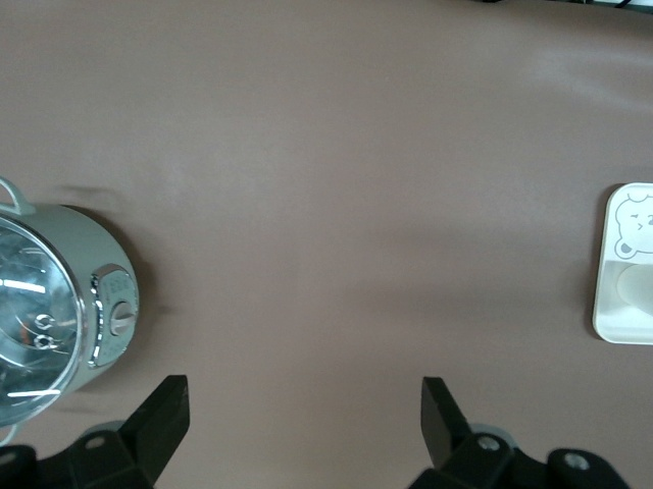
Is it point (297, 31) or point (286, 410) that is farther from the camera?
point (286, 410)

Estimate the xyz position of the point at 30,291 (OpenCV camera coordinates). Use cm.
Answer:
(-37.0, 5.3, 48.4)

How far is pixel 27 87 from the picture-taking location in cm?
52.2

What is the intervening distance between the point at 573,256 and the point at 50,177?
2.381ft

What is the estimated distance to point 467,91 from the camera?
0.520 m

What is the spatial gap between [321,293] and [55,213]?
344 millimetres

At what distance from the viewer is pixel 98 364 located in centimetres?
46.0

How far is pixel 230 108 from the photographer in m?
0.524

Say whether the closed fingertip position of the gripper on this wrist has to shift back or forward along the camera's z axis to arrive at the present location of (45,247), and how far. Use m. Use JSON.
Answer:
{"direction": "forward", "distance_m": 0.241}

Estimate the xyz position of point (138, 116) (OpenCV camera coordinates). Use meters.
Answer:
(-0.256, -0.177, 0.526)

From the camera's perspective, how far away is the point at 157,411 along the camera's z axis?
4.95 inches

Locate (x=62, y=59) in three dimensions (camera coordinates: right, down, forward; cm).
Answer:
(-35.3, -25.1, 51.9)

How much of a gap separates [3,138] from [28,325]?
25.7cm

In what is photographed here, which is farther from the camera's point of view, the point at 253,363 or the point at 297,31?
the point at 253,363

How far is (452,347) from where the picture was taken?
0.556 m

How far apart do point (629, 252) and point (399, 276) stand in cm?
31.6

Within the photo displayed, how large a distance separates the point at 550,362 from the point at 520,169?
275mm

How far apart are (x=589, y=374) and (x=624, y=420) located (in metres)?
0.088

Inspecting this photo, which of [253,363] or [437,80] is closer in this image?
[437,80]

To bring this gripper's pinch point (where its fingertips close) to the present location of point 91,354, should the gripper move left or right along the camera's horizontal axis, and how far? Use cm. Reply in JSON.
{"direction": "left", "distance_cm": 25.8}

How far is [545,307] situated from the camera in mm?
549

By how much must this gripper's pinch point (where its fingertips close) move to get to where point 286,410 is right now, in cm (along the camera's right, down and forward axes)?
(-5.2, 17.0, 40.3)

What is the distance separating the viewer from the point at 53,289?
482mm

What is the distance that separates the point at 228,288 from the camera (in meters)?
0.550

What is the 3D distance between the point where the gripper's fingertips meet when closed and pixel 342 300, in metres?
0.387
